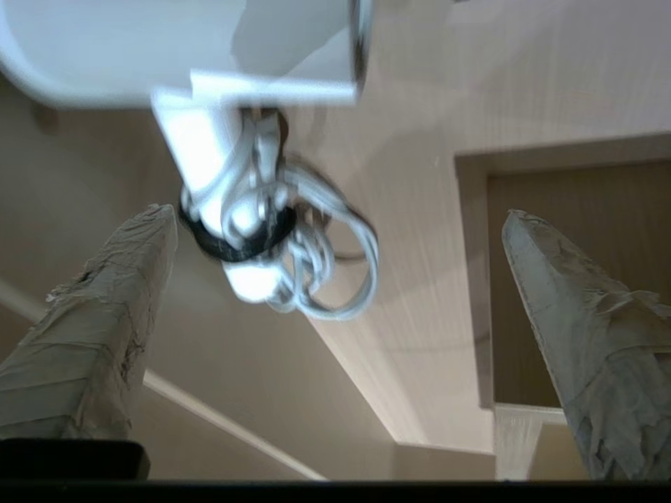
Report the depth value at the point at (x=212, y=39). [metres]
0.124 metres.

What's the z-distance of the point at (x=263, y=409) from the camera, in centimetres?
35.7 centimetres.

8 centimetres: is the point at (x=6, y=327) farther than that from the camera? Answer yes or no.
Yes.

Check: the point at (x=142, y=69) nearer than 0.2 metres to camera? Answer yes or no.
Yes.

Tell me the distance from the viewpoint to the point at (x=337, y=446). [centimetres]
51.3 centimetres.

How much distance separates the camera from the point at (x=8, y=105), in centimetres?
17.1 centimetres.

